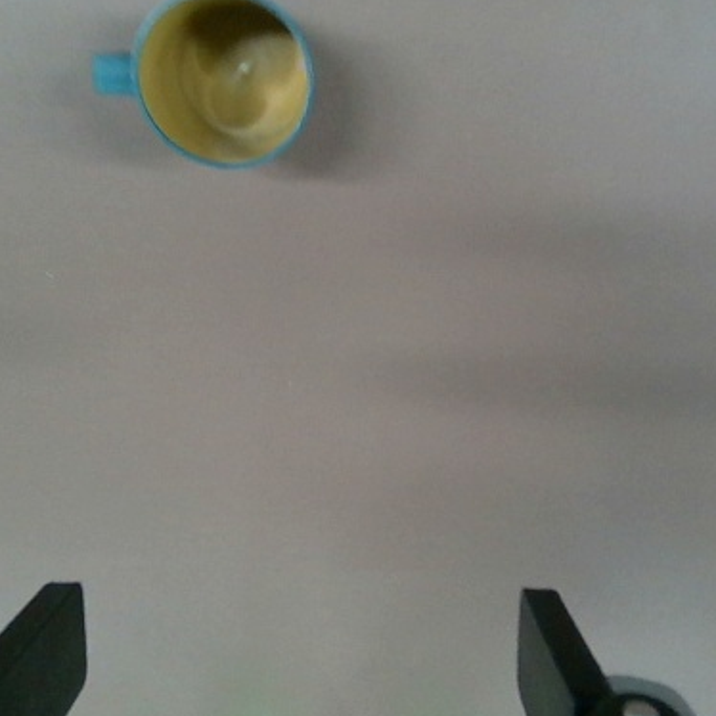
The along-axis distance from the fingertips to the cup works out to 288 millimeters.
Horizontally, the cup is offset from the gripper to the left.
In the wrist camera frame, the gripper points at the cup by going up.
